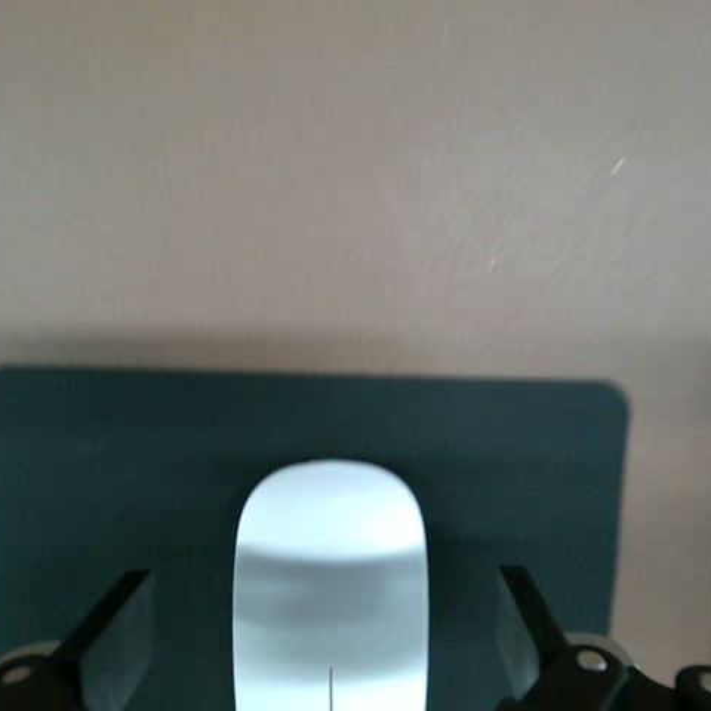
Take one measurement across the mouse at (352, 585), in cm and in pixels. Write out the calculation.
True size ≈ 6.0 cm
Endpoints: (233, 585), (428, 585)
Apparent size = 428 - 233 = 195 px
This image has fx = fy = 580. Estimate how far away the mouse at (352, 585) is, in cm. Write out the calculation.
Distance = focal length · true size / apparent size = 580 · 6.0 / 195 = 17.8 cm
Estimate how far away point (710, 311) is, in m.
0.181
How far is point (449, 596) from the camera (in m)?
0.190
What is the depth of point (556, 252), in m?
0.176
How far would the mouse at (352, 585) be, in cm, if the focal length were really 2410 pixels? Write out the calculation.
Distance = focal length · true size / apparent size = 2410 · 6.0 / 195 = 74.2 cm
